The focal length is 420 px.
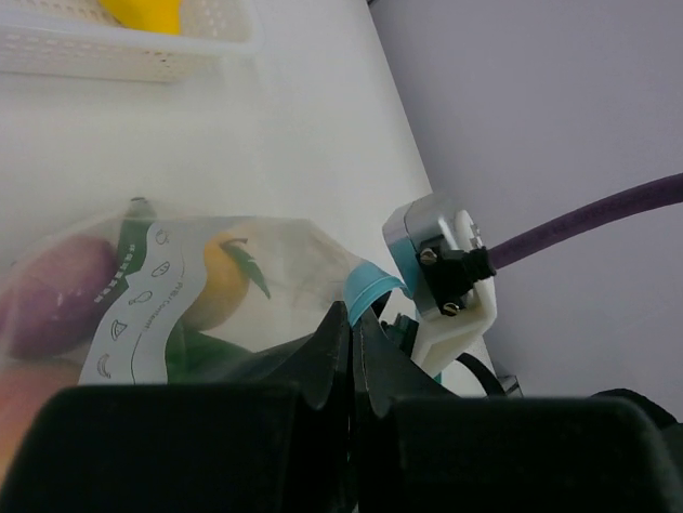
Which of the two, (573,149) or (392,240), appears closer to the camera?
(392,240)

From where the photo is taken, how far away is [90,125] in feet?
1.168

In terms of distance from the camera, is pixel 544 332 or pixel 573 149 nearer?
pixel 573 149

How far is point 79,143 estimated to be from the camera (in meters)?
0.345

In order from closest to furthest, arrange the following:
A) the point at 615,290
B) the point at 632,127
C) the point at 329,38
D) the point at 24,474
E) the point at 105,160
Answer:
the point at 24,474, the point at 105,160, the point at 632,127, the point at 615,290, the point at 329,38

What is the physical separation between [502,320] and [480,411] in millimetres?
698

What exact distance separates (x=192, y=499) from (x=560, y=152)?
660mm

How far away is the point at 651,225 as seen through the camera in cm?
52.3

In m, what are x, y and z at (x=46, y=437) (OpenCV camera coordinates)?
(-0.023, 0.014, 0.033)

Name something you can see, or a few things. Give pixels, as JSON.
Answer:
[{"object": "zip-top bag", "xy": [267, 270]}, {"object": "orange fruit", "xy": [213, 280]}, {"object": "light blue zip strip", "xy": [369, 286]}]

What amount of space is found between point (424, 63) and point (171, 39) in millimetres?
510

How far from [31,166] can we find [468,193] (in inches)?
22.65

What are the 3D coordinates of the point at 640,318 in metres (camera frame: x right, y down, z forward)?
(0.394, 0.082, 0.545)

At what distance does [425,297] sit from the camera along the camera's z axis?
0.144 metres

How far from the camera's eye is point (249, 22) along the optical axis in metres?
0.372

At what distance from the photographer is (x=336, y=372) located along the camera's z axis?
8.5 centimetres

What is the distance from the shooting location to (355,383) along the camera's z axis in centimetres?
8.2

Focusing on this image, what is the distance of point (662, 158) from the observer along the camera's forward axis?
19.83 inches
